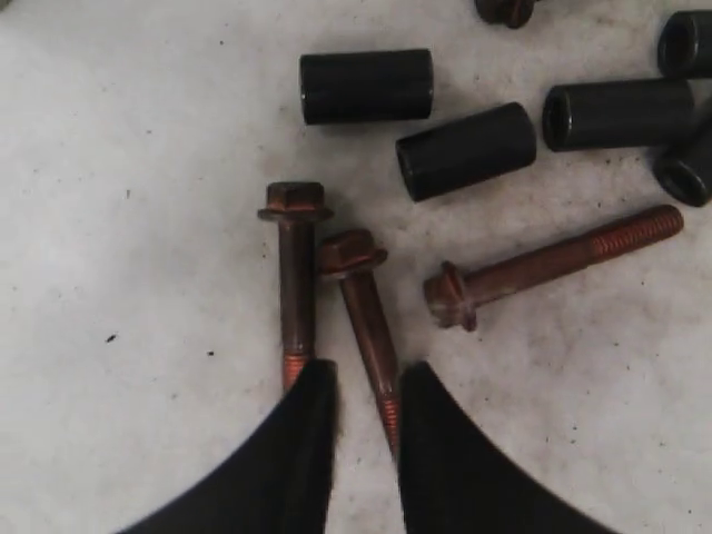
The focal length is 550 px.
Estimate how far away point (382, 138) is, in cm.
15.6
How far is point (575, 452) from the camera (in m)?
0.17
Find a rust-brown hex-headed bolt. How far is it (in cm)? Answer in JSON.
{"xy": [456, 294], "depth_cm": 14.8}
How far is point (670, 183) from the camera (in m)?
0.15
